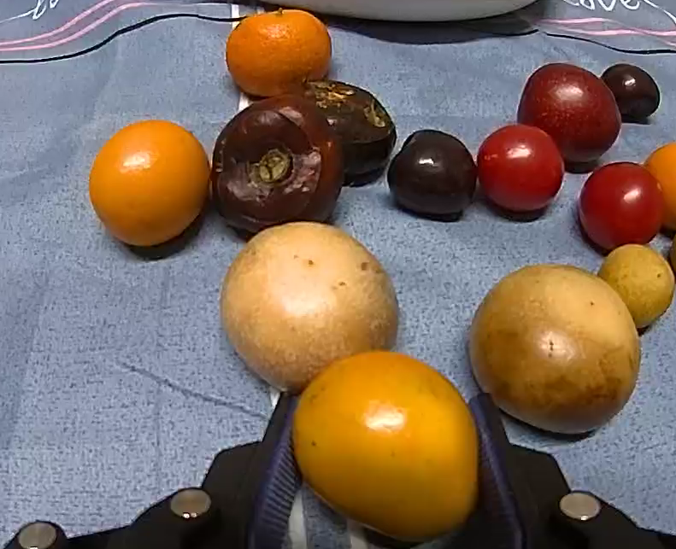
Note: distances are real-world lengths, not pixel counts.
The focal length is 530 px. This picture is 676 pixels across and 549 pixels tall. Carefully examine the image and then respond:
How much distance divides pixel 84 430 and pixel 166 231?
0.062 meters

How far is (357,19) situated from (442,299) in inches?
6.71

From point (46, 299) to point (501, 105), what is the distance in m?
0.195

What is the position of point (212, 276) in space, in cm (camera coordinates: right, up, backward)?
(-3.7, 0.0, -15.2)

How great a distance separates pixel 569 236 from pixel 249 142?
0.361ft

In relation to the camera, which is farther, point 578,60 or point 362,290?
point 578,60

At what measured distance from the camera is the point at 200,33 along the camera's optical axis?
231mm

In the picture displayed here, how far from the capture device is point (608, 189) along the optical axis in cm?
15.4

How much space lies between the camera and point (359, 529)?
0.355ft

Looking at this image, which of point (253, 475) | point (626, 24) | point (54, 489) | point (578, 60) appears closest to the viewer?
point (253, 475)

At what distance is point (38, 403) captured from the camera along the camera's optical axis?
0.400 feet

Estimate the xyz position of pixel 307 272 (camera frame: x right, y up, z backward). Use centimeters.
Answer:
(-0.7, 0.0, -12.0)

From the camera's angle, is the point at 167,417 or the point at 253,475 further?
the point at 167,417

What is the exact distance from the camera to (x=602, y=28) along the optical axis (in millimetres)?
281

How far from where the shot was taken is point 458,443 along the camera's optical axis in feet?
0.307

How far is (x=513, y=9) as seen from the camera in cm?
25.3

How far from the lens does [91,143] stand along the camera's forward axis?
7.44 inches

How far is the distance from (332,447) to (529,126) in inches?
5.05

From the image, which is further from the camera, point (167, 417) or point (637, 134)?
point (637, 134)

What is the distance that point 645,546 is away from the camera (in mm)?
59

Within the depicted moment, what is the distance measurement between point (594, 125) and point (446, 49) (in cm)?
9.7

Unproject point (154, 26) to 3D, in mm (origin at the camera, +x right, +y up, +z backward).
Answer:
(-95, 125, -234)

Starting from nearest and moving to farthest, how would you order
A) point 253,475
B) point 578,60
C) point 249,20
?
point 253,475
point 249,20
point 578,60
